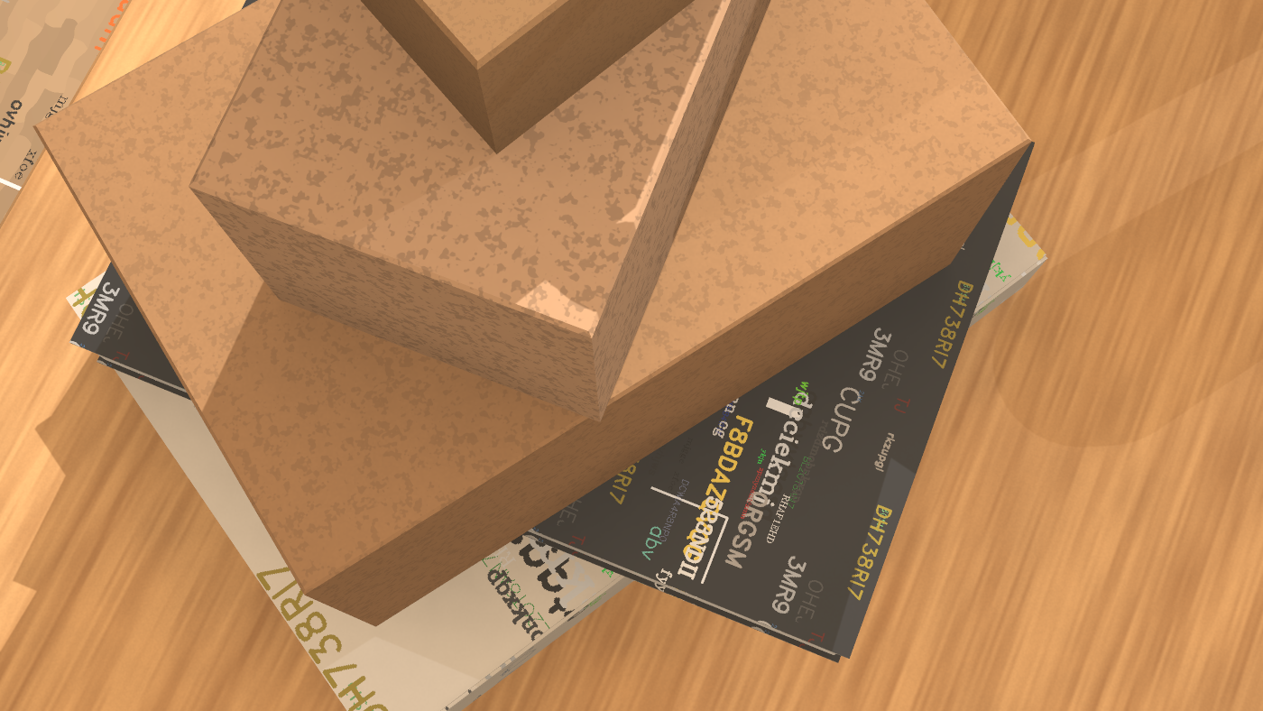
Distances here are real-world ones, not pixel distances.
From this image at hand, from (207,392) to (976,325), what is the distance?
256 millimetres

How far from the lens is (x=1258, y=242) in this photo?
48.3cm

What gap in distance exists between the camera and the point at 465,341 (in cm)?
29.3

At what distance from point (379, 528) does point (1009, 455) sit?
0.752 feet

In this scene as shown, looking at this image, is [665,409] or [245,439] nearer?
[245,439]

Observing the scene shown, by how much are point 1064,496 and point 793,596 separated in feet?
0.368

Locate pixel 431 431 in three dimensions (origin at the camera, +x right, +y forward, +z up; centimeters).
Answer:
(-4.3, 31.9, -1.6)

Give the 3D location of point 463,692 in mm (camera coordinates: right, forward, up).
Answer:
(-47, 417, -95)

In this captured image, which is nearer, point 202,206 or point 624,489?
point 202,206

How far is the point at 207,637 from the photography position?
0.451 metres

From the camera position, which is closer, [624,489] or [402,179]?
[402,179]

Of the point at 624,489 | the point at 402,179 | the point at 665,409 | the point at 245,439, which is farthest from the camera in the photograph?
the point at 624,489

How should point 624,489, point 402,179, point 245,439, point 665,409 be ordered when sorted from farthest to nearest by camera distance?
point 624,489, point 665,409, point 245,439, point 402,179

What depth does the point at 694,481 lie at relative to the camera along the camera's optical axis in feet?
1.340

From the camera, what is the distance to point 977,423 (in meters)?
0.468

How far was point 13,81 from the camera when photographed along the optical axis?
1.268m

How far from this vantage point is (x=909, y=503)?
0.461 metres

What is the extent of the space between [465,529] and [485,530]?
0.017 meters

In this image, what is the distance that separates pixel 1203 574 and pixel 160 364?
12.50 inches

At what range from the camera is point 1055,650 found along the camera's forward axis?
45.0 centimetres

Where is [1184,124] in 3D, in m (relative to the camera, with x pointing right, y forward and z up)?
(0.184, 0.493, 0.077)

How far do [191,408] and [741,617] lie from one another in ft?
0.565

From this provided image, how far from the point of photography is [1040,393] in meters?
0.470
